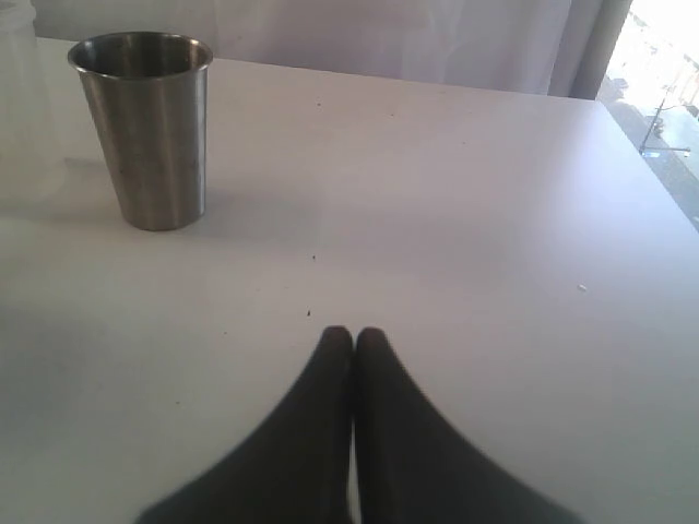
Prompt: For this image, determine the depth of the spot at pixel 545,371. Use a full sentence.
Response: Seen from the camera, the spot at pixel 545,371 lies at a depth of 0.328 m.

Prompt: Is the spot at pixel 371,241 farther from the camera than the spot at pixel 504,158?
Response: No

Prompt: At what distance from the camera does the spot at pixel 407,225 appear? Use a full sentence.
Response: The range from the camera to the spot at pixel 407,225 is 0.446 m.

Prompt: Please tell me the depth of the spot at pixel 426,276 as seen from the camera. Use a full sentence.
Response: The estimated depth of the spot at pixel 426,276 from the camera is 0.393 m.

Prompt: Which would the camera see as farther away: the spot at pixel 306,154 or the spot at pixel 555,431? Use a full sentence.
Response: Comparing the spot at pixel 306,154 with the spot at pixel 555,431, the object at greater depth is the spot at pixel 306,154.

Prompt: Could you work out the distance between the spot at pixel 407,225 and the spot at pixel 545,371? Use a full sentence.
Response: The distance from the spot at pixel 407,225 to the spot at pixel 545,371 is 0.165 m.

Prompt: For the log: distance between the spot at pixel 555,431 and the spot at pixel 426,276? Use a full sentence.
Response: The distance of the spot at pixel 555,431 from the spot at pixel 426,276 is about 0.136 m.

